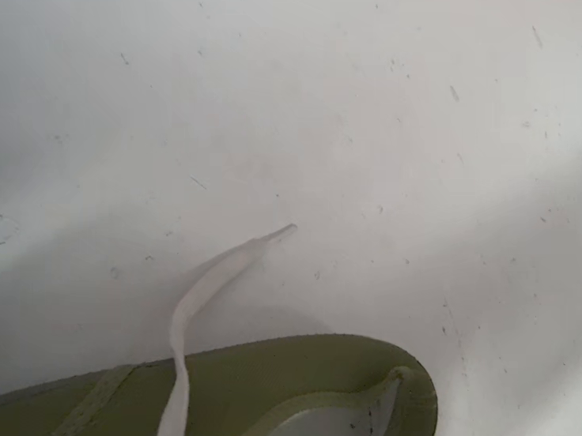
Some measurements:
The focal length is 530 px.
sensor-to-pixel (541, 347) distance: 0.366 metres
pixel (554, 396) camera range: 0.367 metres
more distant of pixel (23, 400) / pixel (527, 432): Pixel (527, 432)
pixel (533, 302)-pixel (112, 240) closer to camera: Pixel (112, 240)
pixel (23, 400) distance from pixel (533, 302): 0.320 metres
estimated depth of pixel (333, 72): 0.312 metres
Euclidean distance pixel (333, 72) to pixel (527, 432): 0.255 metres
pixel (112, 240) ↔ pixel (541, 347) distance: 0.294 metres
